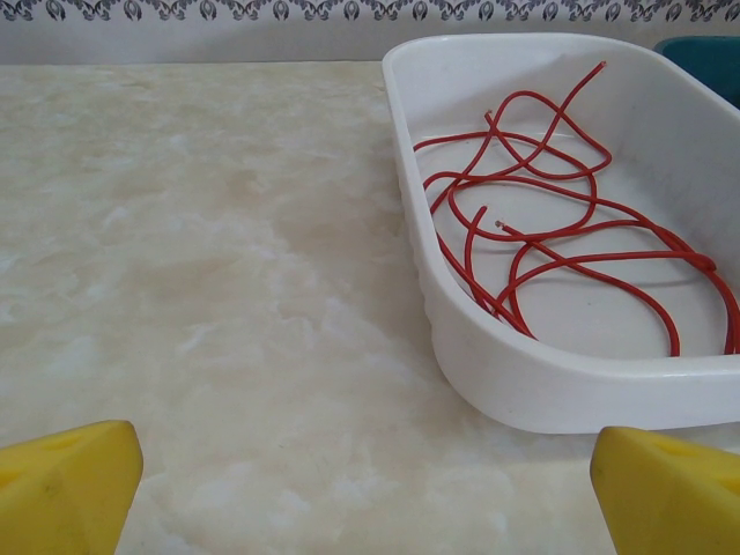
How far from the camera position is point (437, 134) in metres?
0.304

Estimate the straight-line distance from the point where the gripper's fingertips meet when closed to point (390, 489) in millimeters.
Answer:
75

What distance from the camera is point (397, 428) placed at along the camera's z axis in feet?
0.569

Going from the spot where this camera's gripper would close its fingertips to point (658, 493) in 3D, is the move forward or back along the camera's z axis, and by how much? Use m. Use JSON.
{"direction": "back", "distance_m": 0.019}

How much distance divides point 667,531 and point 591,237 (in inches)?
7.84

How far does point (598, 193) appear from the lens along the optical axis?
0.273 m

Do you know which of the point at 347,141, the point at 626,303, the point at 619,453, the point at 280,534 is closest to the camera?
the point at 619,453

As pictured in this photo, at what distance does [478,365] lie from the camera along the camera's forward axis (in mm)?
144

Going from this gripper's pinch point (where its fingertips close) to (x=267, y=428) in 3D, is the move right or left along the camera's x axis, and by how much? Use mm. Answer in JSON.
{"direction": "left", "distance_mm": 37}

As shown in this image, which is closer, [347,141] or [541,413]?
[541,413]

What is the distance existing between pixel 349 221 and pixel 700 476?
0.678 ft

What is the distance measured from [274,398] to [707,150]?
0.825 ft

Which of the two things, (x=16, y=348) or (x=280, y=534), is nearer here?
(x=280, y=534)

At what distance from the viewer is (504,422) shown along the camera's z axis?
6.52 inches

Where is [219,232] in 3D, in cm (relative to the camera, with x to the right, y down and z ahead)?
(-7.8, -2.6, 24.7)

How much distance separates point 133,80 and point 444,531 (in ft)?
1.308

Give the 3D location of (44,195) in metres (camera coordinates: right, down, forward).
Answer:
(-0.187, -0.050, 0.265)

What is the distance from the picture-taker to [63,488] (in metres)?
0.072

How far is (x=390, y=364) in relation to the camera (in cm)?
19.3

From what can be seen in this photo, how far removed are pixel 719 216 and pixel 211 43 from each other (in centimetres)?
39.3

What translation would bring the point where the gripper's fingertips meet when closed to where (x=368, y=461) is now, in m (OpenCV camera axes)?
(0.001, 0.031, 0.071)

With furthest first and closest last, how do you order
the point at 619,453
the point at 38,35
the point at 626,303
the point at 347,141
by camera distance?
the point at 38,35, the point at 347,141, the point at 626,303, the point at 619,453

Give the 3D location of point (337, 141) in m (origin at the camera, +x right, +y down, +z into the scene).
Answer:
(-0.018, -0.097, 0.316)

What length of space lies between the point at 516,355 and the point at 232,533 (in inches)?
4.20

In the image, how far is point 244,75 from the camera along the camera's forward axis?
0.385 m

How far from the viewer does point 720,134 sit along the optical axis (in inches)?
9.01

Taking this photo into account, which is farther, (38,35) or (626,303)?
(38,35)
